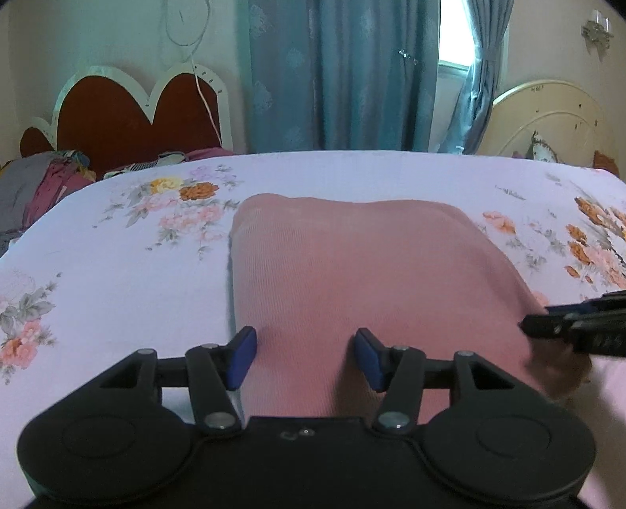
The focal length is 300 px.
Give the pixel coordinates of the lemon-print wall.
This image doesn't seem to have a lemon-print wall in it.

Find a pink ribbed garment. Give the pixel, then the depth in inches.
column 354, row 266, 8 in

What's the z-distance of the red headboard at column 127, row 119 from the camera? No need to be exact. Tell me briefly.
The camera is 45 in from the red headboard at column 127, row 119.

